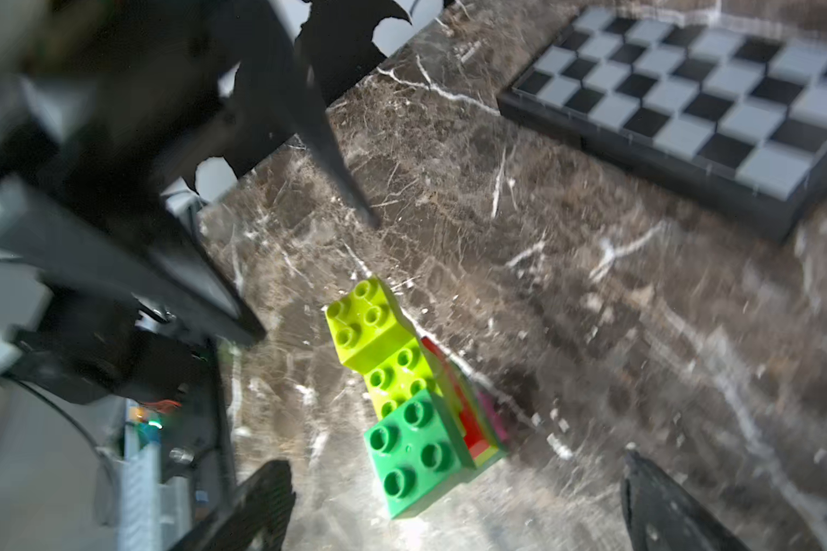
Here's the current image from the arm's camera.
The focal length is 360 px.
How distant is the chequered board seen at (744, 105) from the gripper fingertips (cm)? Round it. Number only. 33
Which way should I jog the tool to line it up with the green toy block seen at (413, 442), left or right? left
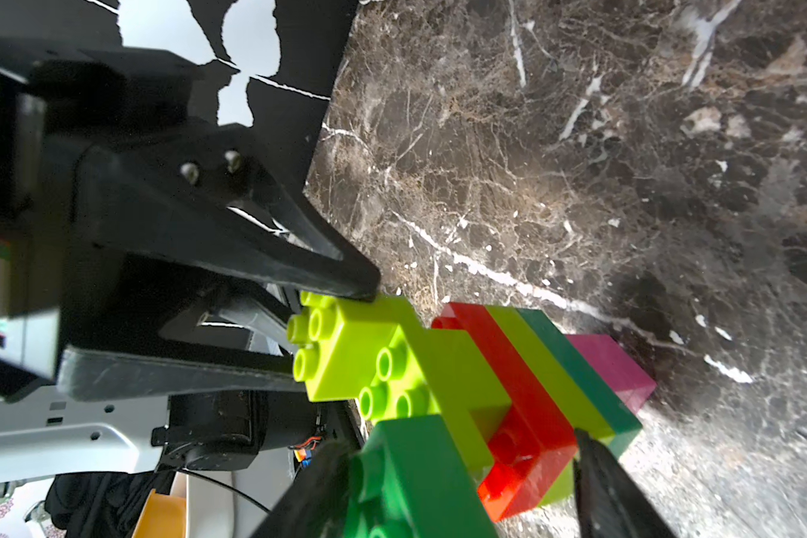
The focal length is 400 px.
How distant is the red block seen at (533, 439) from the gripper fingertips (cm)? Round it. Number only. 3
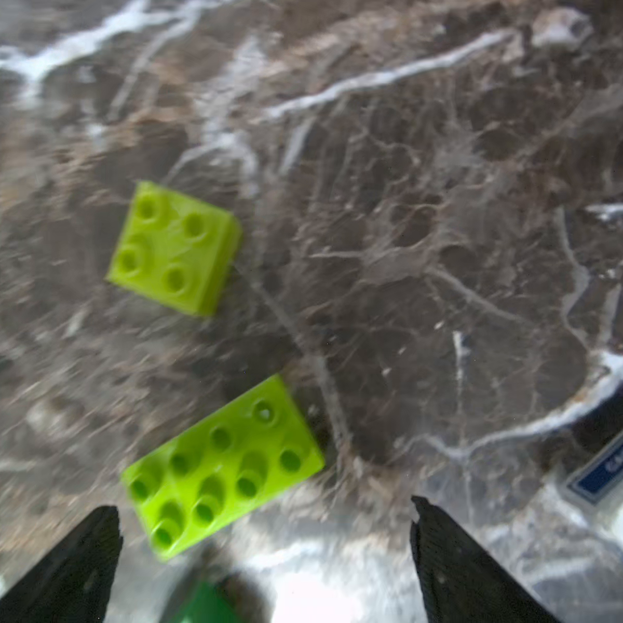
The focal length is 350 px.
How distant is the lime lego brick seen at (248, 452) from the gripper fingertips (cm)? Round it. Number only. 2
